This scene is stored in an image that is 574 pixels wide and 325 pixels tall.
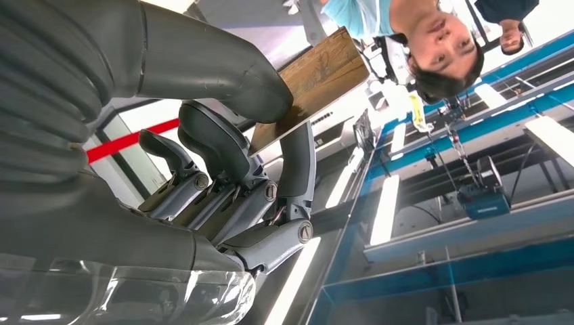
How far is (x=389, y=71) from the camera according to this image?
2.00 m
